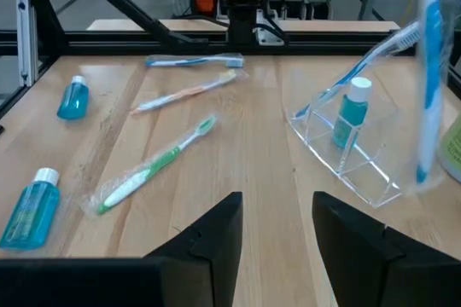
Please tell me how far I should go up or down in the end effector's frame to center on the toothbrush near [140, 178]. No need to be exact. down 8 centimeters
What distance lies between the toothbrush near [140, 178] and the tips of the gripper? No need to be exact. about 25 centimeters
